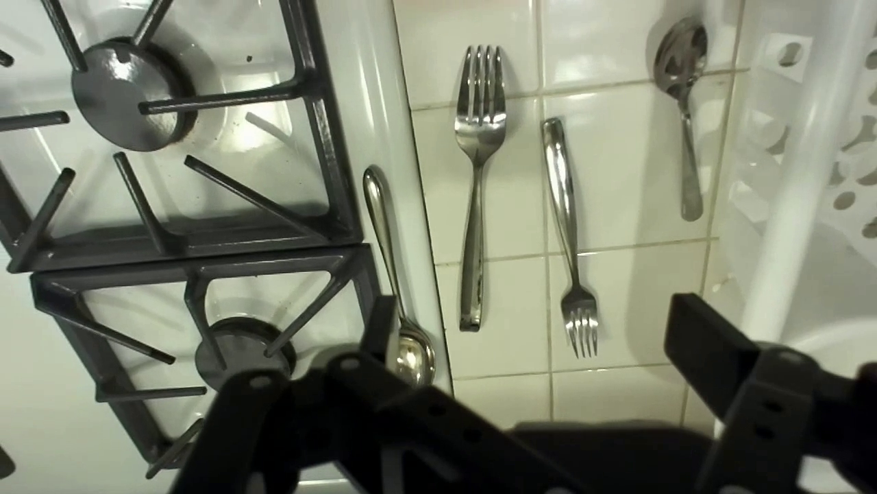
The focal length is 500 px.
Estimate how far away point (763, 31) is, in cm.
28.0
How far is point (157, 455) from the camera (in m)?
0.485
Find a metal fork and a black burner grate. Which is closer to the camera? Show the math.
Metal fork: pixel (479, 122), depth ~ 30.8 cm
Black burner grate: pixel (275, 230), depth ~ 35.3 cm
Compare the depths: 30.8 < 35.3
Answer: metal fork
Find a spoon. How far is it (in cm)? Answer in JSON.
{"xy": [680, 59], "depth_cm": 28.1}
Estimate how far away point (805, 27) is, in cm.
27.5
